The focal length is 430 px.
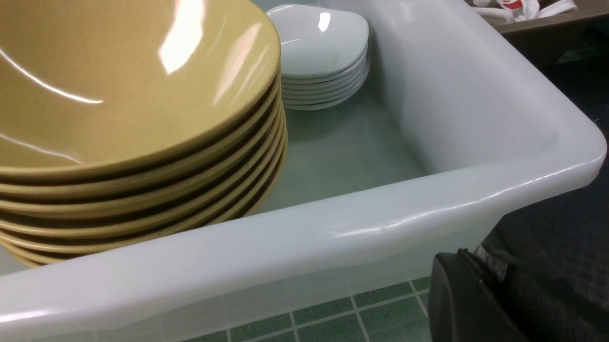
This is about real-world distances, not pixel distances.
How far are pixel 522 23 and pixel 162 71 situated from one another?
0.323m

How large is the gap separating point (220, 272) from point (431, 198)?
0.345 ft

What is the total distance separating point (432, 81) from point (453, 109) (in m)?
0.037

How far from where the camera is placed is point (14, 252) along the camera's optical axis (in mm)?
234

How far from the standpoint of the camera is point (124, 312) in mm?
184

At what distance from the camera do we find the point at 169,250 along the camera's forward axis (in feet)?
0.640

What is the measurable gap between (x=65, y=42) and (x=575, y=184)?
350 millimetres

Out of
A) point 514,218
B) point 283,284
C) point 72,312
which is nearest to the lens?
point 72,312

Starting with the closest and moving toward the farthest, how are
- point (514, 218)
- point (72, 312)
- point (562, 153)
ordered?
point (72, 312) < point (562, 153) < point (514, 218)

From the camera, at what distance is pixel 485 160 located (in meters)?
0.304

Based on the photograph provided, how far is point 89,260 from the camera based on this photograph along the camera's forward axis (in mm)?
194

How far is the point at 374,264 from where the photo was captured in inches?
11.67

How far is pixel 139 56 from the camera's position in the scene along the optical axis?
337mm

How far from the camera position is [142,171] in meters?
0.209

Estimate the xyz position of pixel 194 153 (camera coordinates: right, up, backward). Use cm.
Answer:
(-5.7, 1.2, -21.9)

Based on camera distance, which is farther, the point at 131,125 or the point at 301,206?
the point at 131,125

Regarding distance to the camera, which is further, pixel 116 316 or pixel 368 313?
pixel 368 313

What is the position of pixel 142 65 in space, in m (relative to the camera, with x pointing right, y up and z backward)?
(-0.129, 0.087, -0.338)

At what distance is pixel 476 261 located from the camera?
108 millimetres

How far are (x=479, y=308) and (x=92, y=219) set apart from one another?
19.6 cm

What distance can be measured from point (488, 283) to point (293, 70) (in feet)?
1.107

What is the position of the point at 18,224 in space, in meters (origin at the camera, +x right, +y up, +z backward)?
(-0.146, -0.024, -0.218)

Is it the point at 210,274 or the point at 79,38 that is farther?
the point at 79,38
